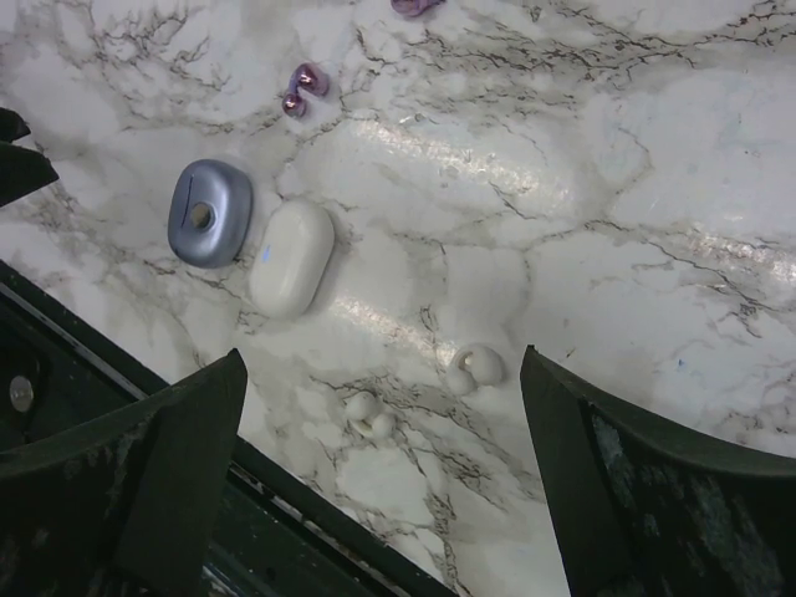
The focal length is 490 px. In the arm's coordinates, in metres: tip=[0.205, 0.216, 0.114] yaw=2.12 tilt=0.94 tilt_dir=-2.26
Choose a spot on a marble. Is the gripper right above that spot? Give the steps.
Marble: at (560, 174)
Spot straight below the gripper: (473, 340)
Gap right in the picture ≈ 0.042 m
Gap up in the picture ≈ 0.076 m
Picture right, in the arm's axes = (cos(yaw), sin(yaw)) = (cos(2.12), sin(2.12)) = (-0.522, 0.853)
Picture up, in the arm's axes = (-sin(yaw), cos(yaw)) = (-0.853, -0.522)
Move = gap right × picture right + gap up × picture up = 0.042 × (-0.522, 0.853) + 0.076 × (-0.853, -0.522) = (-0.087, -0.004) m
New position = tip + move = (0.205, 0.216) + (-0.087, -0.004) = (0.118, 0.212) m
Length of the move = √((-0.087)² + (-0.004)²) = 0.087 m
Lined up (within 0.02 m)? 0.087 ≥ 0.02, so no
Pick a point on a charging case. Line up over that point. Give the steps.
Charging case: at (291, 260)
Spot straight below the gripper: (473, 340)
Gap right in the picture ≈ -0.091 m
Gap up in the picture ≈ 0.041 m
Picture right, in the arm's axes = (cos(yaw), sin(yaw)) = (cos(2.12), sin(2.12)) = (-0.522, 0.853)
Picture up, in the arm's axes = (-sin(yaw), cos(yaw)) = (-0.853, -0.522)
Move = gap right × picture right + gap up × picture up = -0.091 × (-0.522, 0.853) + 0.041 × (-0.853, -0.522) = (0.013, -0.099) m
New position = tip + move = (0.205, 0.216) + (0.013, -0.099) = (0.218, 0.117) m
Length of the move = √(0.013² + (-0.099)²) = 0.100 m
Lined up before moving (within 0.02 m)? 0.100 ≥ 0.02, so no
